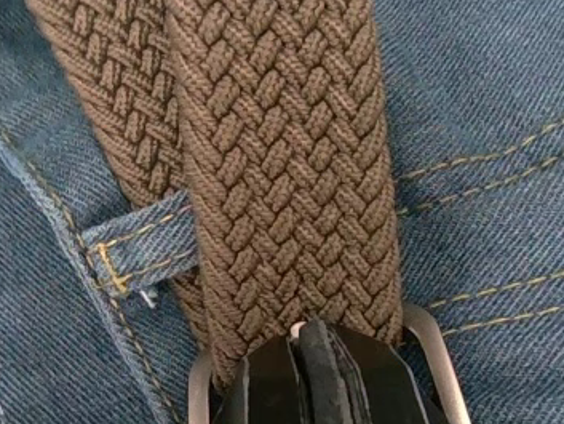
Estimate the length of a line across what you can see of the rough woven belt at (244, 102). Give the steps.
Actual size ≈ 4.8 cm
Edges: (113, 169), (374, 37)
Size in the image = √((374 − 113)² + (169 − 37)²) = 292 px
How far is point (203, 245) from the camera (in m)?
0.096
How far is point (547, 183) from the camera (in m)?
0.112
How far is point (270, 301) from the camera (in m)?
0.094
